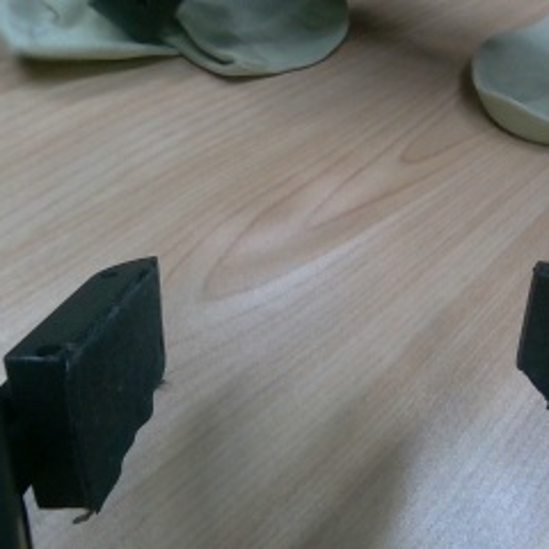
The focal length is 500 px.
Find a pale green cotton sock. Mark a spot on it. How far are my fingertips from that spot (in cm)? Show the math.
Where the fingertips would meet: pixel (339, 307), depth ≈ 11.4 cm
Pale green cotton sock: pixel (241, 37), depth ≈ 19.5 cm
Ahead = object depth - fingertip depth = 19.5 - 11.4 = 8.1 cm
Right of the fingertips ≈ -3.2 cm
Down from the fingertips ≈ -10.1 cm
Straight-line distance = sqrt(ahead^2 + right^2 + down^2) = sqrt(8.1^2 + (-3.2)^2 + (-10.1)^2) = 13.3 cm
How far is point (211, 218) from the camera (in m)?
0.151
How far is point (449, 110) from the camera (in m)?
0.199
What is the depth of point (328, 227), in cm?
15.6
